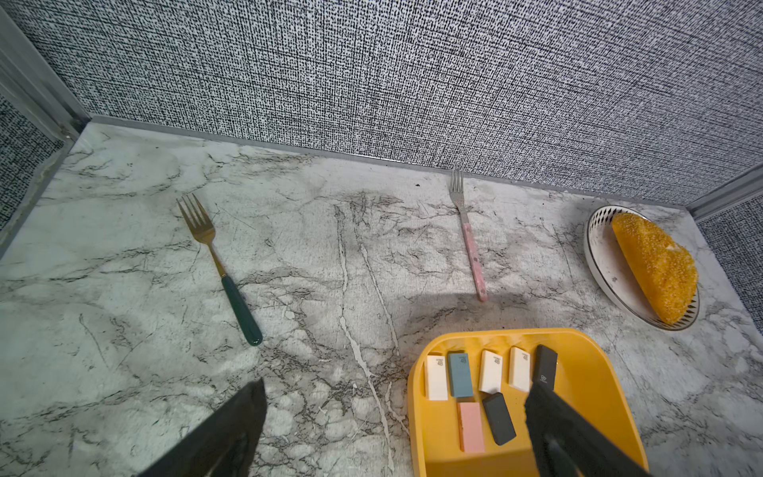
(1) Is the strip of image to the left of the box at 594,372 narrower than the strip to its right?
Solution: no
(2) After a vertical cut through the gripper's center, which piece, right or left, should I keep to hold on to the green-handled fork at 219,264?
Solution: left
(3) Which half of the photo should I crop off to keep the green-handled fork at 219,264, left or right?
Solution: right
